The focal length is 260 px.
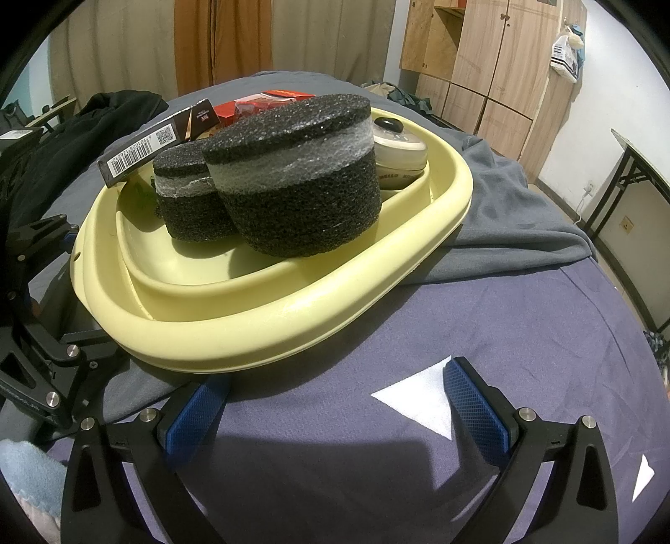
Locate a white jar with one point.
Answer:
(398, 151)

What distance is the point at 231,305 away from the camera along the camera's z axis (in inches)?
3.63

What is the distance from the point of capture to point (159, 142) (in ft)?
0.424

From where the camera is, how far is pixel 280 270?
0.093 m

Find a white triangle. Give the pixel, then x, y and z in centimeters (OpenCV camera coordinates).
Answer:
[418,401], at (4.1, 5.3, 11.1)

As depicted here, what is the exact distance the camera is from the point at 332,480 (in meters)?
0.088

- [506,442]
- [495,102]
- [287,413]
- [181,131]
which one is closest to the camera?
[506,442]

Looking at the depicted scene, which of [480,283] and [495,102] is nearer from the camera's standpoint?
[480,283]

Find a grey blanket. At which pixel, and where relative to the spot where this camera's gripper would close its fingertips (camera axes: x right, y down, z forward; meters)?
(502, 218), offset (0.141, -0.100, 0.044)

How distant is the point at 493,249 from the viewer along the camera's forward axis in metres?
0.159

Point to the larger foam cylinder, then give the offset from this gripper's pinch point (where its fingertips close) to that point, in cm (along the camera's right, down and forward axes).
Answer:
(302, 184), offset (-1.2, -7.3, -5.1)

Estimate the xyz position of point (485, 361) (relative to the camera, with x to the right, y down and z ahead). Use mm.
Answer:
(86, 39, 123)

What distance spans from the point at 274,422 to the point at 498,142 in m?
1.749

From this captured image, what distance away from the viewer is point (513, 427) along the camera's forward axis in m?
0.062

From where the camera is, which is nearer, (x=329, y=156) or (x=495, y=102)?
(x=329, y=156)

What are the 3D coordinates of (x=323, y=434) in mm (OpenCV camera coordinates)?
(-5, 62, 100)

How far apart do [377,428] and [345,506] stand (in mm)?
40

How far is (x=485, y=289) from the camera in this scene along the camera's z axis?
0.151 metres

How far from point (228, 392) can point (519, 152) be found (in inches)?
67.45

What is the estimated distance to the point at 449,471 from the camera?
90mm
